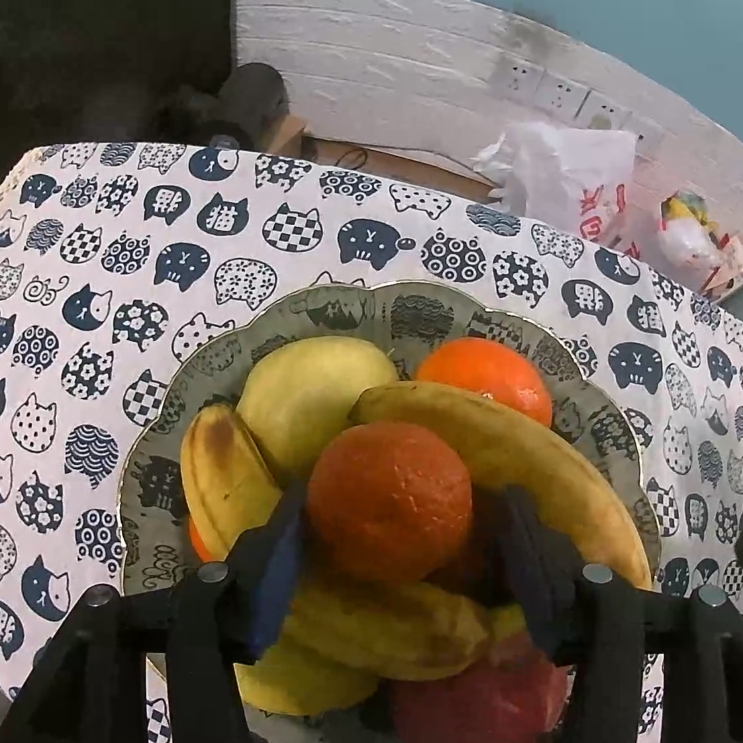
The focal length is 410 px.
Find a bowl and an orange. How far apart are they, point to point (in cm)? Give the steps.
Bowl: pixel (418, 317), depth ≈ 21.0 cm
Orange: pixel (478, 365), depth ≈ 16.8 cm
Difference across the image ≈ 3.5 cm
Depth difference = 21.0 − 16.8 = 4.2 cm
Total distance = √(difference across the image² + depth difference²) = √(3.5² + 4.2²) = 5.5 cm
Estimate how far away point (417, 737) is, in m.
0.106
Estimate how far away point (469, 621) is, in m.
0.111
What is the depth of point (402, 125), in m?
0.699
